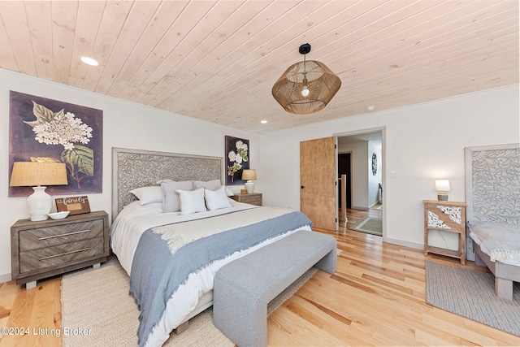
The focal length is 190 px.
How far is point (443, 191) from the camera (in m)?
2.742
